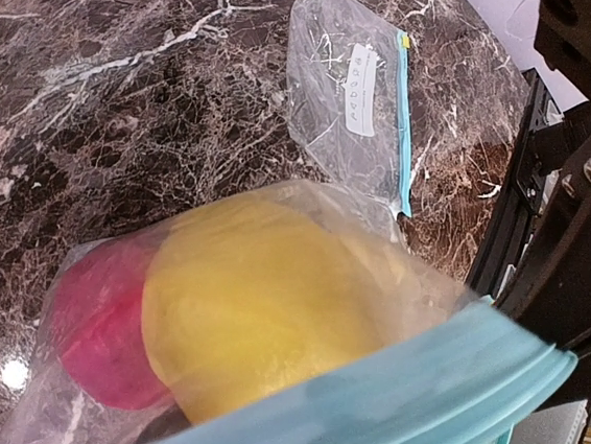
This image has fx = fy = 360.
<question>Find which of the surface at (x=358, y=150) and the surface at (x=4, y=386) lies farther from the camera. Reply in plain English.</question>
<answer>That's the surface at (x=358, y=150).</answer>
<question>The surface at (x=332, y=97) — depth? Reply in plain English.</question>
<answer>About 28.2 centimeters from the camera.</answer>
<question>Less than 50 centimeters between the lens and the surface at (x=165, y=122)? Yes or no?</question>
<answer>yes</answer>
<question>How far away does the surface at (x=381, y=18) sit from the point where this was shot? Reply in plain English.</question>
<answer>About 31.1 centimeters from the camera.</answer>
